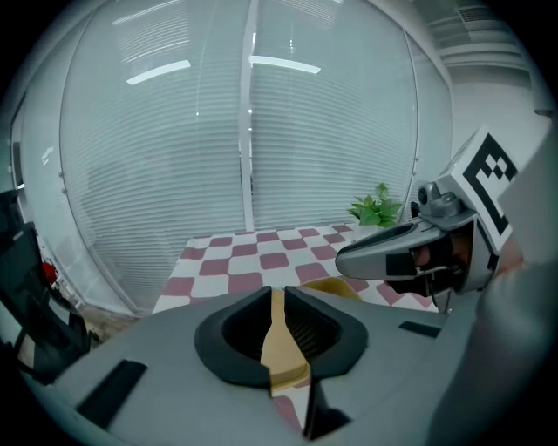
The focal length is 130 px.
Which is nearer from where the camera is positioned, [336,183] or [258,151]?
[258,151]

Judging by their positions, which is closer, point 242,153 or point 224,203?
point 242,153

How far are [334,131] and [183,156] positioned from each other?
599 millimetres

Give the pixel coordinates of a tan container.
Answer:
[282,354]

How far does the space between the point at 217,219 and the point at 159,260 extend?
397 millimetres

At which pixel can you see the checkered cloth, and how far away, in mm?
(234, 266), 350 mm

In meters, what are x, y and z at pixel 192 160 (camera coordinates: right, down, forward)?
(-0.312, -0.222, 0.394)

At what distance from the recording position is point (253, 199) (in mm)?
506

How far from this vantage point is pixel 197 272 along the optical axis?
31.9 cm

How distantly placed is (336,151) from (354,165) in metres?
0.12

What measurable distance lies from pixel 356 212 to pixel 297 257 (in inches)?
10.48

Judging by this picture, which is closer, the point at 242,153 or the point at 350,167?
the point at 242,153

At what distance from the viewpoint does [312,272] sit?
0.34m

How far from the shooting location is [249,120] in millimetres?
388

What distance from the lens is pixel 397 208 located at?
12.92 inches

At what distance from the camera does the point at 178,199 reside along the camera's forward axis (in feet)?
1.42

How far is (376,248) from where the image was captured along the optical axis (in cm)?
9.7

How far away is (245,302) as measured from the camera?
7.4cm

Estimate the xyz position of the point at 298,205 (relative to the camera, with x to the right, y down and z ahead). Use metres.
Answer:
(0.083, -0.078, 0.575)
